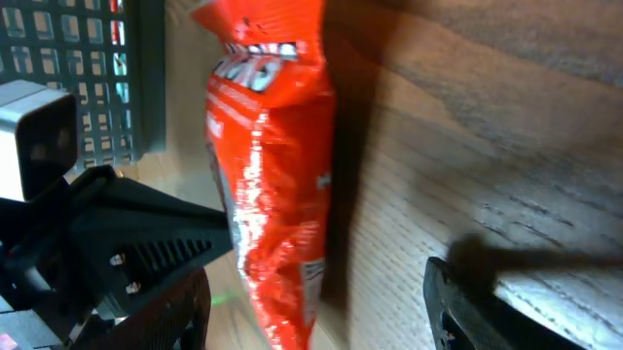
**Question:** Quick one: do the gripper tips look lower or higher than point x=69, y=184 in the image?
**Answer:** In the image, the gripper tips appear lower than point x=69, y=184.

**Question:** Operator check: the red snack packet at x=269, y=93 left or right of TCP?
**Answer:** Left, as far as I can tell.

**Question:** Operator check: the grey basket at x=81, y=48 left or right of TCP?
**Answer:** Left, as far as I can tell.

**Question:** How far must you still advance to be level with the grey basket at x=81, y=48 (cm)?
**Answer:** 30.7 cm ahead.

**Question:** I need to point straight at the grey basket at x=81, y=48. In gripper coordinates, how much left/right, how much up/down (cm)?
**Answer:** Move the gripper 26.0 cm left and 5.4 cm up.

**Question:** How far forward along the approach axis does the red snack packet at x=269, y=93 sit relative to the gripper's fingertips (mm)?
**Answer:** 32 mm or so.

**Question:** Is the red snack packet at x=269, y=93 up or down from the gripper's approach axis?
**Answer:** It's up in the gripper's frame.

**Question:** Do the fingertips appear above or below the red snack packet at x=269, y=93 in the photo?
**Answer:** The fingertips appear below the red snack packet at x=269, y=93 in the photo.

